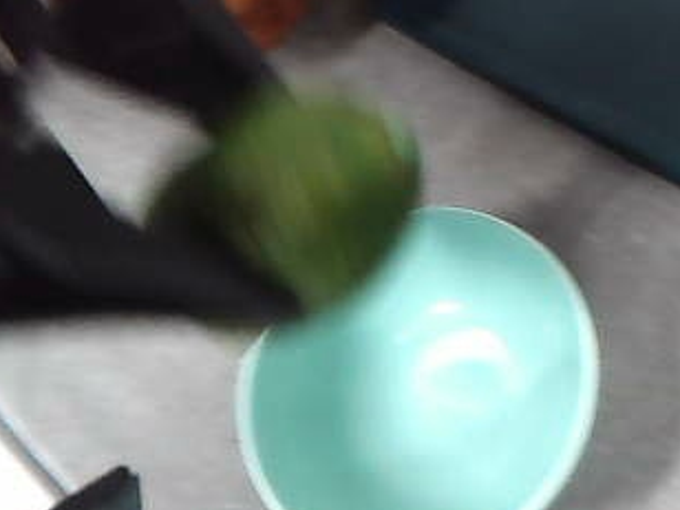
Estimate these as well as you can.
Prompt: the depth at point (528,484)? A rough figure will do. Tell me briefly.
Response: Relative to the camera, point (528,484) sits at a depth of 31 cm.

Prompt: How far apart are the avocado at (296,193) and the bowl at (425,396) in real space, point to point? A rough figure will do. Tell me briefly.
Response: The distance from the avocado at (296,193) to the bowl at (425,396) is 17 cm.

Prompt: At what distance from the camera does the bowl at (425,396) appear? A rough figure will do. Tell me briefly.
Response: The bowl at (425,396) has a depth from the camera of 37 cm.

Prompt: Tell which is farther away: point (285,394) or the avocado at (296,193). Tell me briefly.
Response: For point (285,394) versus the avocado at (296,193), the deeper object is point (285,394).

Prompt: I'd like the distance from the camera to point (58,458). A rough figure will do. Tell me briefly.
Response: Point (58,458) appears at a camera distance of 43 cm.

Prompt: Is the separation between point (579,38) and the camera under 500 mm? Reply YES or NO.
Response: YES

